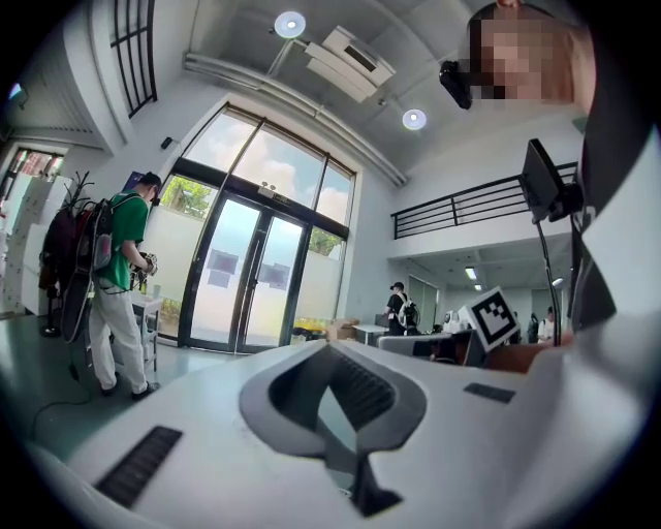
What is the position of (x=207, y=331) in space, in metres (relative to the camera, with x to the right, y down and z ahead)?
(-1.726, 0.958, 1.795)

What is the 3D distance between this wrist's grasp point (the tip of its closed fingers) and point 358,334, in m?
2.662

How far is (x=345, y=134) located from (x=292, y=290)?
351.3cm

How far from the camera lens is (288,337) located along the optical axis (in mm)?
2380

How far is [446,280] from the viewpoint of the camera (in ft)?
18.075

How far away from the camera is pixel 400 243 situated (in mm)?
3499

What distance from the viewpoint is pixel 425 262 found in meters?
4.213

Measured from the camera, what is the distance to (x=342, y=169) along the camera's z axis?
3543 millimetres

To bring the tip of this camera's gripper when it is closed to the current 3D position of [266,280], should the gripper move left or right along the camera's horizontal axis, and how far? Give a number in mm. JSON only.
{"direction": "left", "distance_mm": 979}

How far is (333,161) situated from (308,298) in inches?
125.77

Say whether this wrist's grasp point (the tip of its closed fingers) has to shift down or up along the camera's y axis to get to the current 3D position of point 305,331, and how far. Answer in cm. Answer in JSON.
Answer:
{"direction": "down", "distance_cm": 101.1}

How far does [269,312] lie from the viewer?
91.91 inches

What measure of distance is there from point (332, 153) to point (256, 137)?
1.722m

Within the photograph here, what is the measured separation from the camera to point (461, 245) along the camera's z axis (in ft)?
7.880

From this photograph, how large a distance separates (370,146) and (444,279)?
18.192ft

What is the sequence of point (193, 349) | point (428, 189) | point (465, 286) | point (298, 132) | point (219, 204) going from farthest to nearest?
point (465, 286)
point (428, 189)
point (298, 132)
point (219, 204)
point (193, 349)

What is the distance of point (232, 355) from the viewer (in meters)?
1.851

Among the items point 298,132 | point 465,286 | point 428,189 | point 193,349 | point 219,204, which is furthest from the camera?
point 465,286

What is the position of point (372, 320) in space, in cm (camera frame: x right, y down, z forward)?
(93.3, 120.7, 313.8)

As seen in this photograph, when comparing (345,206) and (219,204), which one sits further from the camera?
(345,206)

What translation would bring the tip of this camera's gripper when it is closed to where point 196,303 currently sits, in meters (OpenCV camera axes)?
(-1.842, 0.494, 1.656)

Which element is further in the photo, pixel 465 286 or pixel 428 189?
pixel 465 286

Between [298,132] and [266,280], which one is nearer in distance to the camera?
[266,280]

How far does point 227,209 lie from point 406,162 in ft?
15.918

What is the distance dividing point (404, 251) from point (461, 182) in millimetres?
2091

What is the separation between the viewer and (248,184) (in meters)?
2.263

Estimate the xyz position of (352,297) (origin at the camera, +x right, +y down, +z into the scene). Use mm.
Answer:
(465, 630, 2917)
